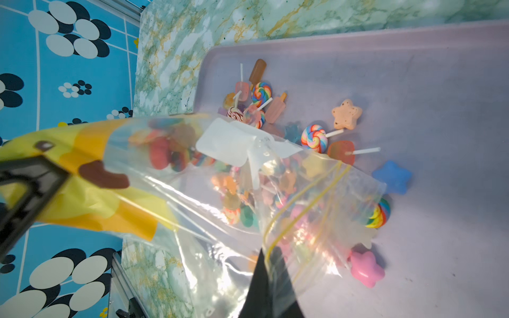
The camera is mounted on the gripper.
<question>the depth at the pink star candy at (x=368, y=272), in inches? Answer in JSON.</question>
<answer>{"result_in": 5.3}</answer>
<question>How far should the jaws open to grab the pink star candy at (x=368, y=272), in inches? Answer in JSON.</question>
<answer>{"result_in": 0.8}</answer>
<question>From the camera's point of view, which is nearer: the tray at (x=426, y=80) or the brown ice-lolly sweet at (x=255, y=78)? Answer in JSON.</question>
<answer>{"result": "tray"}</answer>
